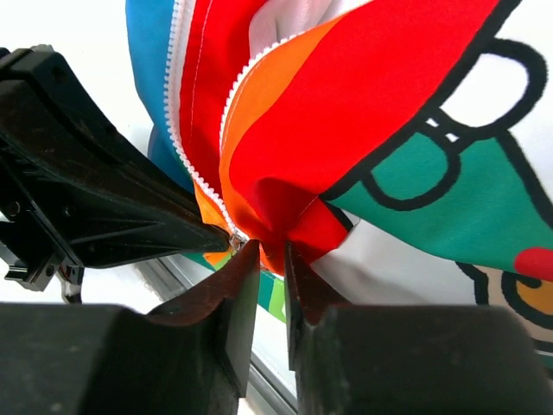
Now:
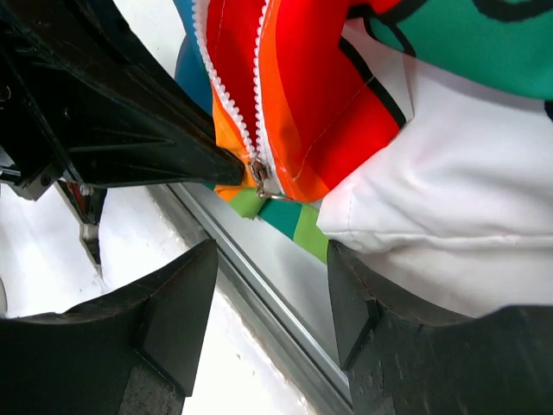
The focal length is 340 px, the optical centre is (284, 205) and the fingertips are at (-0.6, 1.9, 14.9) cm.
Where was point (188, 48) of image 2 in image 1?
[158, 138]
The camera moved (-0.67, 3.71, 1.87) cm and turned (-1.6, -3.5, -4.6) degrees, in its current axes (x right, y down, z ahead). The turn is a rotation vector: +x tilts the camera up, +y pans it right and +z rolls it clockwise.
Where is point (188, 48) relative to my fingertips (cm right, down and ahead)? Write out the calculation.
Match in image 1: (158, 138)
Lens distortion: small
Corrected for the turn = (158, 138) rotated by (1.6, 3.5, 4.6) degrees = (186, 121)
Parallax in y = 121 - 48 = 73 px
Pixels from centre = 121 - 205 = -84 px
Depth = (focal length · move down - pixels from centre · move ahead) / parallax = (340 · 3.71 - (-84) · 1.87) / 73 = (1261.4 - (-157.08)) / 73 = 1418.48 / 73 = 19.4 cm
Right of the camera = (x - centre x) · depth / focal length = (188 - 284) · 19.4 / 340 = -5.5 cm
Down from the camera = (y - centre y) · depth / focal length = (48 - 205) · 19.4 / 340 = -9.0 cm
Offset = (right, down, depth) - fingertips = (-5.5, -9.0, 19.4) - (-0.6, 1.9, 14.9) = (-4.9, -10.9, 4.5) cm
Would closing now pinch that exact spot? no
